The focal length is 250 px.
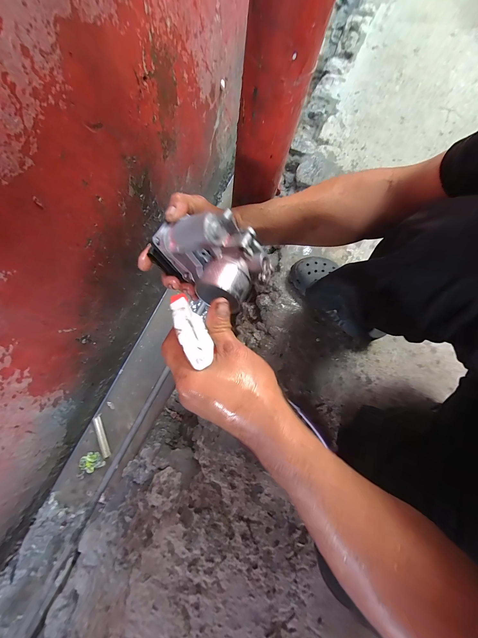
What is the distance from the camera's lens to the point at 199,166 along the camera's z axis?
87.2cm

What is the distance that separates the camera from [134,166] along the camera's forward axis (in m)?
0.558

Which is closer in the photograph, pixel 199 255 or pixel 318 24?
pixel 318 24

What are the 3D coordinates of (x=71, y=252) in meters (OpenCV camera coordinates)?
(-0.339, -0.134, 0.503)

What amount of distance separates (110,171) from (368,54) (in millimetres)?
1109

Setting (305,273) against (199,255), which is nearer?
(199,255)

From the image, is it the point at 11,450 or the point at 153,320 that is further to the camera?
the point at 153,320

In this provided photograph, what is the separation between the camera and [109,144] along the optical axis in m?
0.472

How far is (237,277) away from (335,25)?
2.105 meters

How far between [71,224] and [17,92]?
20.0 centimetres

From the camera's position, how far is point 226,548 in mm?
511

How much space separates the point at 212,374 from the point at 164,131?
658 millimetres

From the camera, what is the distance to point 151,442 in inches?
29.13

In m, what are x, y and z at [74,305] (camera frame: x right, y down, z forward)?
(-0.382, -0.032, 0.576)

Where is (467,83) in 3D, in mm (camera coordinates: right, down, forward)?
(823, -848, 896)

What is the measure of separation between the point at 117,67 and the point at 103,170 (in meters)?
0.161

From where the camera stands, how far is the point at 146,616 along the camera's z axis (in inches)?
18.80

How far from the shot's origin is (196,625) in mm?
484

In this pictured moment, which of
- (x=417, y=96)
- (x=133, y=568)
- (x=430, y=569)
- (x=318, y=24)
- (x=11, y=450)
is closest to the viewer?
(x=430, y=569)

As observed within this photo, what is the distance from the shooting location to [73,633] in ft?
1.805

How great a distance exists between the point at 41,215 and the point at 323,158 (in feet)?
2.549

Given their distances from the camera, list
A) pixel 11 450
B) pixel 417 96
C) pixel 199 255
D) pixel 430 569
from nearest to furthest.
pixel 430 569 < pixel 199 255 < pixel 11 450 < pixel 417 96

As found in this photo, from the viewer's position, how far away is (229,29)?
2.167 ft
